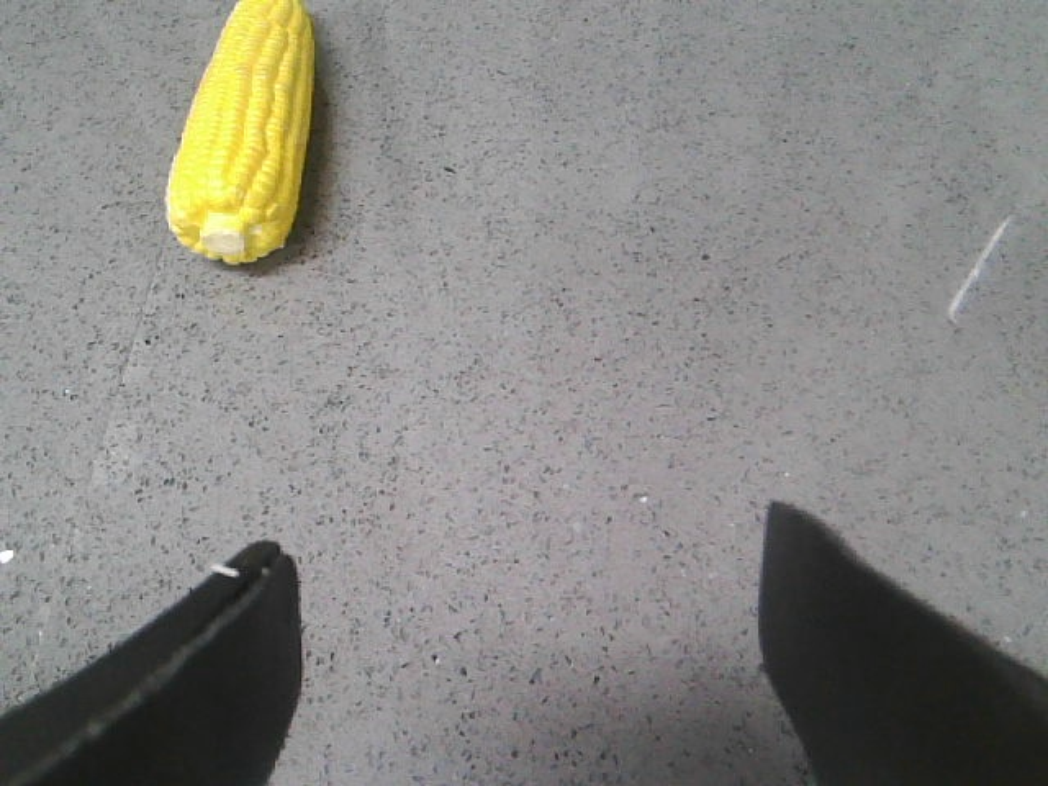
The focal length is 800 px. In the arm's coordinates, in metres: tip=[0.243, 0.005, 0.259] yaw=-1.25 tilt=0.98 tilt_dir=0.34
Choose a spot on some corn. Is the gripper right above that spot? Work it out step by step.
Corn: at (234, 180)
Going straight down, the gripper lands at: (553, 782)
Offset right in the picture ≈ -0.116 m
Offset up in the picture ≈ 0.203 m
Picture right, in the arm's axes = (cos(yaw), sin(yaw)) = (cos(-1.25), sin(-1.25)) = (0.315, -0.949)
Picture up, in the arm's axes = (-sin(yaw), cos(yaw)) = (0.949, 0.315)
Move = offset right · picture right + offset up · picture up = -0.116 · (0.315, -0.949) + 0.203 · (0.949, 0.315) = (0.156, 0.174) m
Target = tip + move = (0.243, 0.005) + (0.156, 0.174) = (0.399, 0.179) m
Distance to move = √(0.156² + 0.174²) = 0.234 m
Lined up (within 0.02 m)? 0.234 ≥ 0.02, so no
